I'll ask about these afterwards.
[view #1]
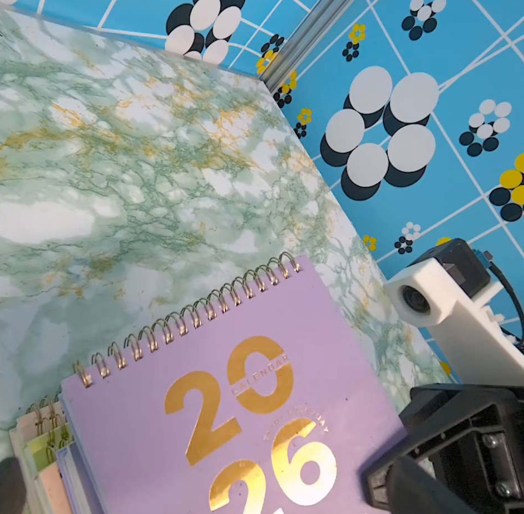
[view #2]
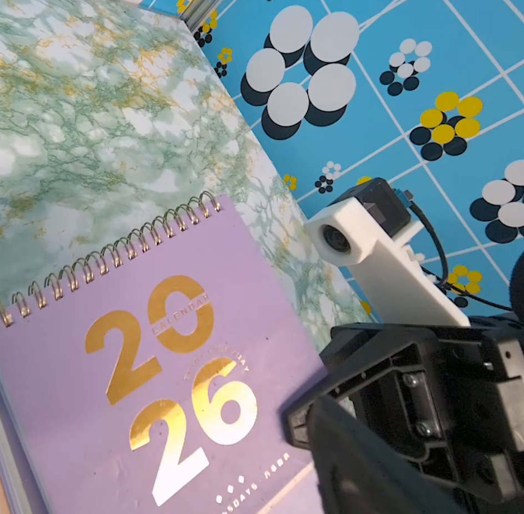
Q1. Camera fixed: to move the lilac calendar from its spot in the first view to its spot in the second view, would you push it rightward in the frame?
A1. No

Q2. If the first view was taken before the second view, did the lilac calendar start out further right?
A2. Yes

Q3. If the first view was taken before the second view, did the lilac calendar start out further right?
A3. Yes

